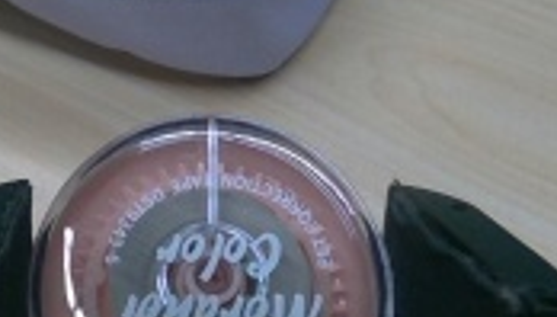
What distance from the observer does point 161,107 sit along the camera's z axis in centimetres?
19.8

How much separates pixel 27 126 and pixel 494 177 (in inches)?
5.02

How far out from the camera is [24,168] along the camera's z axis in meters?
0.179

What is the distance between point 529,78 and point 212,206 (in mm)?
157

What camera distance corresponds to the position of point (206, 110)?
19.9 cm

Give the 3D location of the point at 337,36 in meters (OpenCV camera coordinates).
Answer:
(0.017, -0.038, 0.225)

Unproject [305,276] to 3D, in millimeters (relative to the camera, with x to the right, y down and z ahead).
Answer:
(3, 15, 90)

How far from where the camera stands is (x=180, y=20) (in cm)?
17.7

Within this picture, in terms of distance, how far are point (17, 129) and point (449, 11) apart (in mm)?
142

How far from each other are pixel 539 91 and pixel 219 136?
0.149 meters

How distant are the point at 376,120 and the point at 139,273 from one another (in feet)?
0.422

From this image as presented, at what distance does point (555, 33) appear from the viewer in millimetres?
238

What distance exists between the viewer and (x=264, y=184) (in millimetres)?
95

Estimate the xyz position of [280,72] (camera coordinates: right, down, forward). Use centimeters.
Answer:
(-0.1, -2.6, 21.2)

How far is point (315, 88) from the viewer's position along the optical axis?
21.0 cm

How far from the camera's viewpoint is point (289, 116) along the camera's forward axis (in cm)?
20.2

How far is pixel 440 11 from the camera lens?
238mm

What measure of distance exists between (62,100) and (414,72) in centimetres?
10.4
